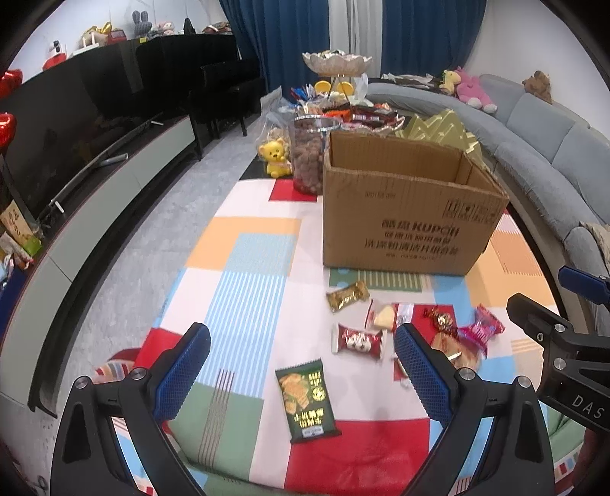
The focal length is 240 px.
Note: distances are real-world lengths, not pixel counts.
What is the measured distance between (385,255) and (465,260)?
0.405 ft

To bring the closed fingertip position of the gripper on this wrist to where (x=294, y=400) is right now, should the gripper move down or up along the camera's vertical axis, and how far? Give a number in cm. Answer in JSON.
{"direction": "down", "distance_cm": 11.2}

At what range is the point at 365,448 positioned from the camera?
178mm

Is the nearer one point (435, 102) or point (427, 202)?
point (427, 202)

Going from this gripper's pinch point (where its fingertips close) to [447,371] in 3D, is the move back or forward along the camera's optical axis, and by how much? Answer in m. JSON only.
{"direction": "back", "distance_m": 0.063}

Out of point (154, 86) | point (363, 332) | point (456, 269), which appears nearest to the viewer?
point (363, 332)

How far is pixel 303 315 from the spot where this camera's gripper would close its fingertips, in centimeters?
16.3

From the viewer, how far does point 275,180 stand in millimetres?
499

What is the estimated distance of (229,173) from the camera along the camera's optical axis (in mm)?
1388

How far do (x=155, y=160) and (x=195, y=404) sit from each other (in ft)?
4.513

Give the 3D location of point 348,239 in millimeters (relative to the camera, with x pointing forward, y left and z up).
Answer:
(281, -56, 24)

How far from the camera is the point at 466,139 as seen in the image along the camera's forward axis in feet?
1.144

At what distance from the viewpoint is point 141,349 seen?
0.863 feet

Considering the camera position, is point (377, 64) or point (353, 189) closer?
point (353, 189)

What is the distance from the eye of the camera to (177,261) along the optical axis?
922mm

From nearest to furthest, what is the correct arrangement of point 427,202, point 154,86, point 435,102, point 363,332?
1. point 427,202
2. point 363,332
3. point 154,86
4. point 435,102

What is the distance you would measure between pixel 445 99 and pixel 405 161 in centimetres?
191.7

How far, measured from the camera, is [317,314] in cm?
29.0

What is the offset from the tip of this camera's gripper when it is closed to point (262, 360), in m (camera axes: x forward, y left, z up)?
(0.123, 0.046, -0.083)

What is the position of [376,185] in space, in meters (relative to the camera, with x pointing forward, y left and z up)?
(0.220, -0.075, 0.074)

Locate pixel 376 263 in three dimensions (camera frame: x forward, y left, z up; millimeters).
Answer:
(307, -101, -5)

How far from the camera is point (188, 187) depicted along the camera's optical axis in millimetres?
1321

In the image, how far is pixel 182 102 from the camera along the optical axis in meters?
1.260

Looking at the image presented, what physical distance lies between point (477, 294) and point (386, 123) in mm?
433

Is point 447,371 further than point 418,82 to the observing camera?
No

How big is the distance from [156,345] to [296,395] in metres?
0.204

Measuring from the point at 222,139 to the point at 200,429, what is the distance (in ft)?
7.176
